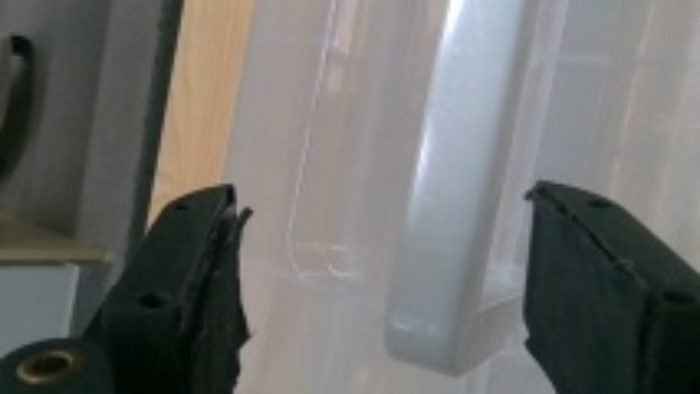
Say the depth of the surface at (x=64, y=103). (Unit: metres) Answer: Roughly 1.71 m from the viewpoint.
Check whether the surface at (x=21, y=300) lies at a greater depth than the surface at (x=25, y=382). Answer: yes
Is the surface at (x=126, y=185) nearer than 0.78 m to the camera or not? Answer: no
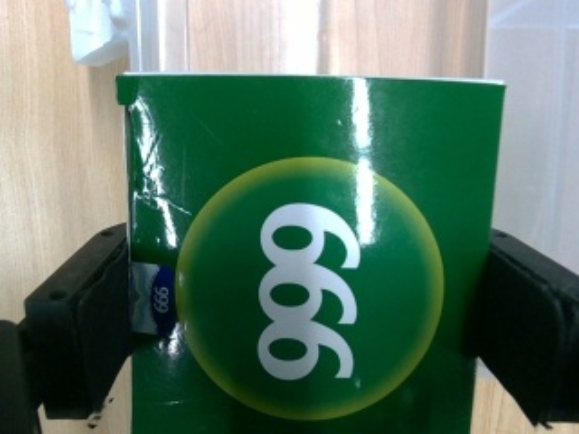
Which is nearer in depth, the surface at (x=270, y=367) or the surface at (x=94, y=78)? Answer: The surface at (x=270, y=367) is nearer.
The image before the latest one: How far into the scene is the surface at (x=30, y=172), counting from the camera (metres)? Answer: 1.79 m.
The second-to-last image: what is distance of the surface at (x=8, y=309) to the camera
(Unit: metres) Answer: Depth: 1.40 m.
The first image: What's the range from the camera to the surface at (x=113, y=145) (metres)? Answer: The depth is 1.58 m.
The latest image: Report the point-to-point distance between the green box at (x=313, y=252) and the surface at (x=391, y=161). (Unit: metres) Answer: 0.02 m or so.
